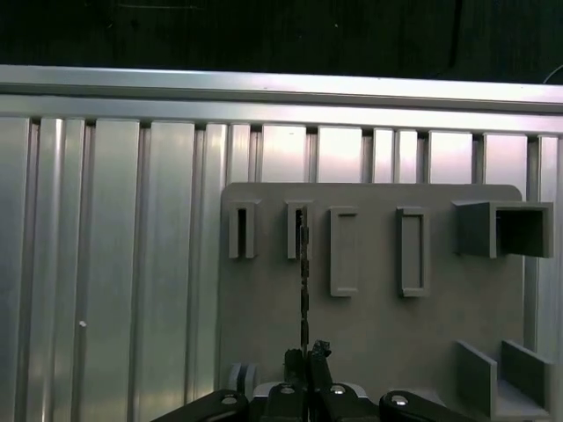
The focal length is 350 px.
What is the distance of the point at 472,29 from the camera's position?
107.2 centimetres

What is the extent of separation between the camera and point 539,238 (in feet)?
0.676

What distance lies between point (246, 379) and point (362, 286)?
3.84 inches

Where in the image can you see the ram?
(303, 273)

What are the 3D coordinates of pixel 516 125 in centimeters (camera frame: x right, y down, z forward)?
(17.0, -6.5, 24.7)

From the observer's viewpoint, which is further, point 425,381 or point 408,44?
point 408,44

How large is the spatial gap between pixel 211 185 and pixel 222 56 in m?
0.951

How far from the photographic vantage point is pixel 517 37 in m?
1.075

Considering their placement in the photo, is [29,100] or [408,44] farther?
[408,44]

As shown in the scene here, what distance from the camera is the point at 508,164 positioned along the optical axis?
0.247 metres

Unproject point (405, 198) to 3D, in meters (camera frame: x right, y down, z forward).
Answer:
(0.086, -0.012, 0.239)

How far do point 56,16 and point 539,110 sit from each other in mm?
1326

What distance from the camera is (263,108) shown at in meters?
0.246

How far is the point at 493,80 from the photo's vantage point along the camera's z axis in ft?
3.503

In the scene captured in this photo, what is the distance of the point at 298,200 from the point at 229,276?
0.072 metres

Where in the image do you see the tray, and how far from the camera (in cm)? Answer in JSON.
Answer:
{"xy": [374, 326], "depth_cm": 23.8}

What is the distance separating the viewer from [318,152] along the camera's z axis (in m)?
0.246

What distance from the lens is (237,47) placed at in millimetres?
1064

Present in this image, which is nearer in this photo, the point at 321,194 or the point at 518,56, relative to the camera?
the point at 321,194
